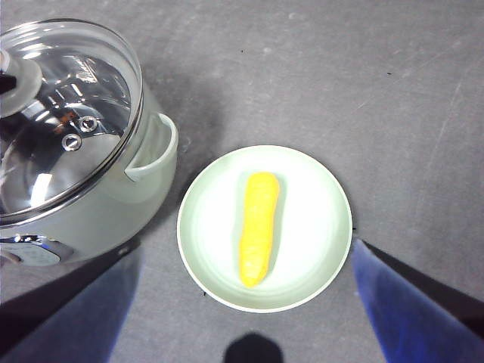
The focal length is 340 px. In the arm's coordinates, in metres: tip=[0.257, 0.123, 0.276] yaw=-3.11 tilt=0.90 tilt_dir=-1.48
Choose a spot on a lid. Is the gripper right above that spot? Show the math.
Lid: pixel (71, 73)
Spot straight below the gripper: (263, 331)
Error right in the picture ~ -0.227 m
Error up in the picture ~ 0.277 m
Picture right, in the arm's axes = (cos(yaw), sin(yaw)) = (cos(-3.11), sin(-3.11)) = (-1.000, -0.032)
Picture up, in the arm's axes = (-sin(yaw), cos(yaw)) = (0.032, -1.000)
Move = error right * picture right + error up * picture up = -0.227 * (-1.000, -0.032) + 0.277 * (0.032, -1.000) = (0.236, -0.270) m
New position = tip + move = (0.257, 0.123) + (0.236, -0.270) = (0.493, -0.147) m
Distance to move = sqrt(0.236**2 + (-0.270)**2) = 0.359 m
Lined up (within 0.02 m)? 0.359 >= 0.02, so no
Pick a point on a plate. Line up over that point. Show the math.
Plate: pixel (313, 228)
Spot straight below the gripper: (263, 331)
Error right in the picture ~ 0.060 m
Error up in the picture ~ 0.109 m
Picture right, in the arm's axes = (cos(yaw), sin(yaw)) = (cos(-3.11), sin(-3.11)) = (-1.000, -0.032)
Picture up, in the arm's axes = (-sin(yaw), cos(yaw)) = (0.032, -1.000)
Move = error right * picture right + error up * picture up = 0.060 * (-1.000, -0.032) + 0.109 * (0.032, -1.000) = (-0.057, -0.111) m
New position = tip + move = (0.257, 0.123) + (-0.057, -0.111) = (0.200, 0.012) m
Distance to move = sqrt((-0.057)**2 + (-0.111)**2) = 0.125 m
Lined up before the move (within 0.02 m)? 0.125 >= 0.02, so no
